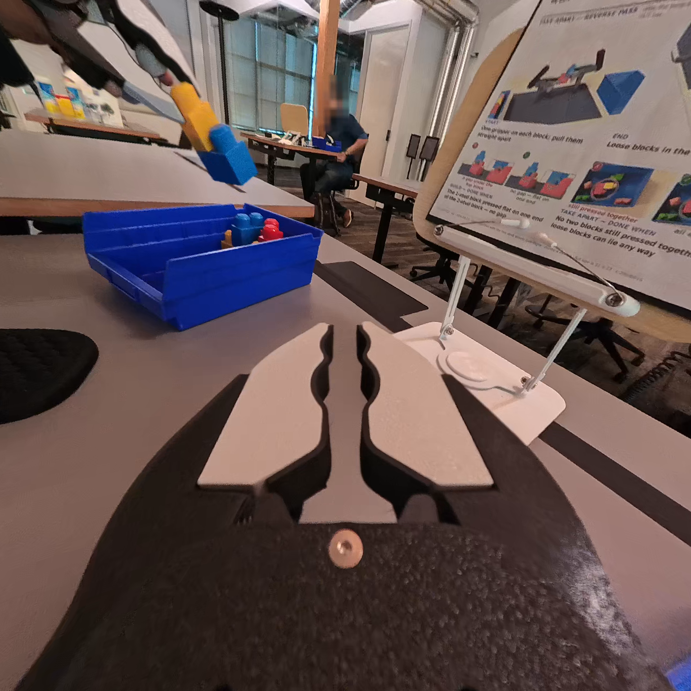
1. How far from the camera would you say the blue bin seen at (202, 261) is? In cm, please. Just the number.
35.3
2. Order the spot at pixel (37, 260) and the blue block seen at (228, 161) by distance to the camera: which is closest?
blue block seen at (228, 161)
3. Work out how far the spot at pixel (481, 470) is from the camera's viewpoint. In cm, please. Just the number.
6.6
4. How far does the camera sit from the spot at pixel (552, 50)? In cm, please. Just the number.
29.4
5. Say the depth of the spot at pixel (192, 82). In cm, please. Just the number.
32.0
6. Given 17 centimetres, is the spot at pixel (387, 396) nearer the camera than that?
yes
